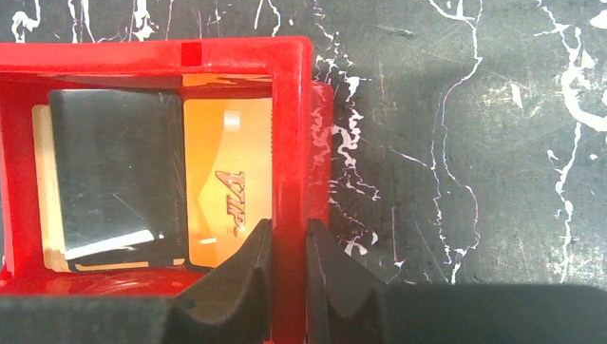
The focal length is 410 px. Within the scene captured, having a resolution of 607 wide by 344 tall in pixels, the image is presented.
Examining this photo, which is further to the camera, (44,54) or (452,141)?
(452,141)

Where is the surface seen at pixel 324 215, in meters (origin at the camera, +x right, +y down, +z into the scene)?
(0.010, 0.020, 0.191)

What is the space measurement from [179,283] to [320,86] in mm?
115

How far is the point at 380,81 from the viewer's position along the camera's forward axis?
0.182 m

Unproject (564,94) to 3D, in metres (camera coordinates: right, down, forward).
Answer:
(0.103, -0.031, 0.163)

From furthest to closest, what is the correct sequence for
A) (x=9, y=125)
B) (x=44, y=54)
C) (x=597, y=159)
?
(x=9, y=125)
(x=597, y=159)
(x=44, y=54)

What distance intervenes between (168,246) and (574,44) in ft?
0.653

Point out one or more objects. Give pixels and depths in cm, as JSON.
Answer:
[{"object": "bin", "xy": [130, 54], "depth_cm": 12.7}]

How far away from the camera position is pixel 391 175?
0.187 meters

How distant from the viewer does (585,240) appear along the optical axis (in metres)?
0.169

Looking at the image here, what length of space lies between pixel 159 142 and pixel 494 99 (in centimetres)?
14.9

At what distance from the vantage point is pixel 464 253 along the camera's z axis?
0.183m

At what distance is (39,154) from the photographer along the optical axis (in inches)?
7.47

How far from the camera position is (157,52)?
124mm

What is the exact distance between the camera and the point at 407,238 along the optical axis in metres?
0.189

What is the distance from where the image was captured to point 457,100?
0.572 ft

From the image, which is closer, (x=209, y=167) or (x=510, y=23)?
(x=510, y=23)

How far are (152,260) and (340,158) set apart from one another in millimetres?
109
